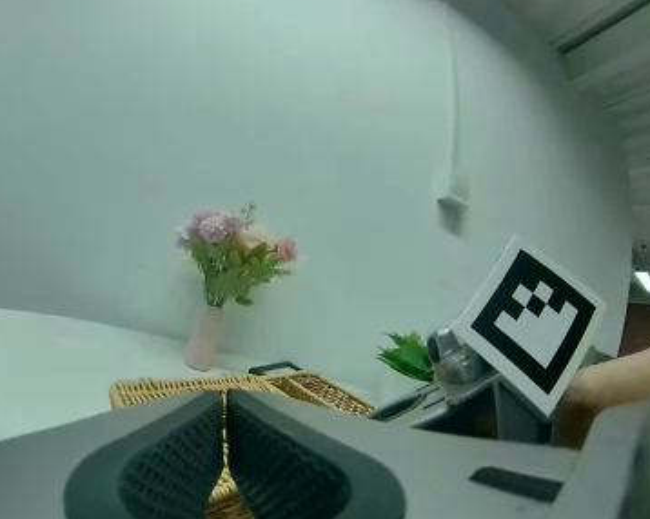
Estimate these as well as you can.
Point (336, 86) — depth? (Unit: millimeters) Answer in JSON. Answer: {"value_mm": 738}
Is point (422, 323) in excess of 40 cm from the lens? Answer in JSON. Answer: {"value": true}
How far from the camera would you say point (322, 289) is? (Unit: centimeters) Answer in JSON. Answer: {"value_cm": 71.5}
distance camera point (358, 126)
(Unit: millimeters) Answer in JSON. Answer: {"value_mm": 759}
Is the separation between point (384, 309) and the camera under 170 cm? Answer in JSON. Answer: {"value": true}
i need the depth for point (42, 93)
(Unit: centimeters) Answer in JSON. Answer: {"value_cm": 41.5}
